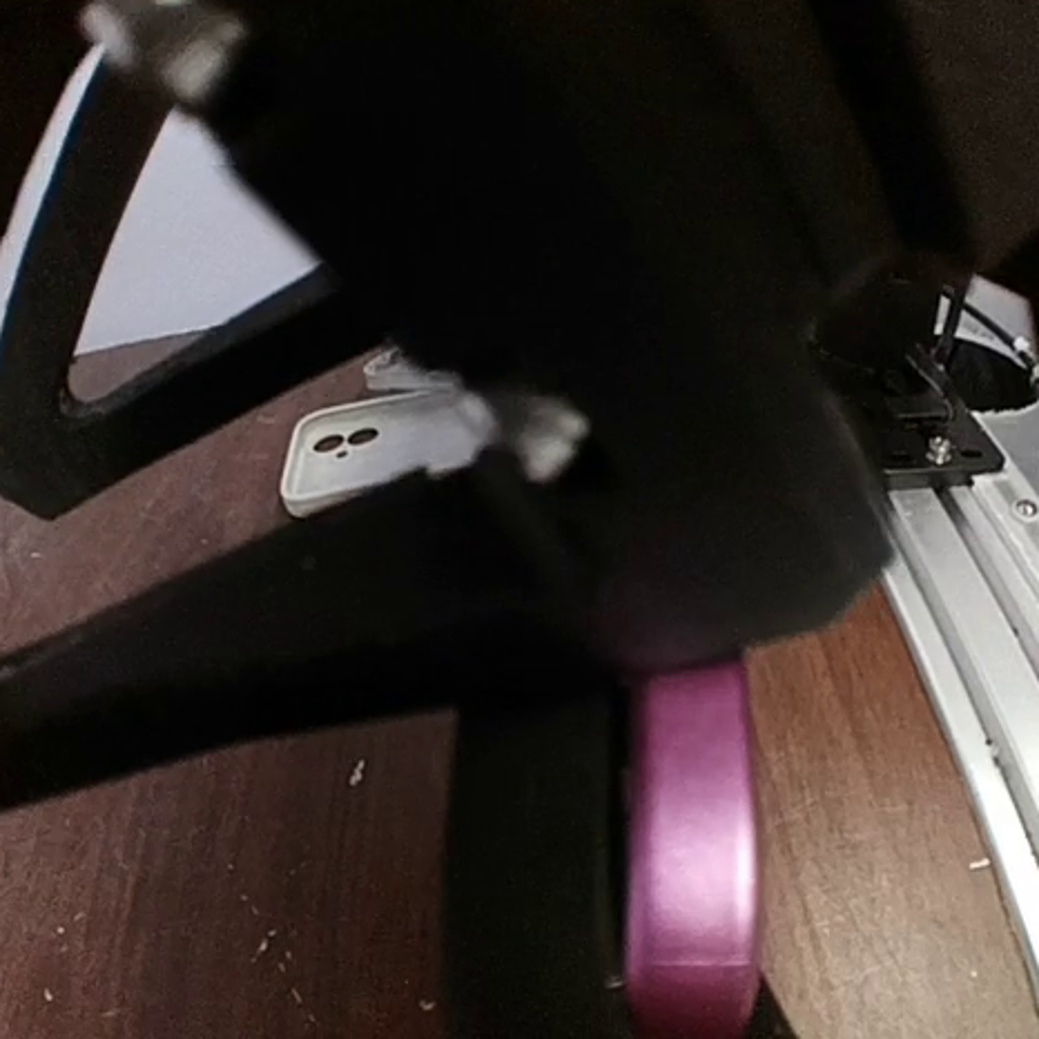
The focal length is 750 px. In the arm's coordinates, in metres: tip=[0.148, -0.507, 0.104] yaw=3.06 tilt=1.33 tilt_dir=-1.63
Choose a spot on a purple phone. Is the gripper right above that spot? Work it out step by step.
Purple phone: pixel (692, 839)
Spot straight below the gripper: below the picture
Offset right in the picture ≈ 0.008 m
Offset up in the picture ≈ -0.012 m, ignoring height (the point only appears above the landing spot because of the viewpoint)
Picture right, in the arm's axes = (cos(yaw), sin(yaw)) = (cos(3.06), sin(3.06)) = (-0.997, 0.082)
Picture up, in the arm's axes = (-sin(yaw), cos(yaw)) = (-0.082, -0.997)
Move = offset right * picture right + offset up * picture up = 0.008 * (-0.997, 0.082) + (-0.012) * (-0.082, -0.997) = (-0.007, 0.013) m
Target = tip + move = (0.148, -0.507) + (-0.007, 0.013) = (0.141, -0.494) m
Distance to move = sqrt((-0.007)^2 + 0.013^2) = 0.015 m
Lined up (within 0.02 m)? 0.015 < 0.02, so yes
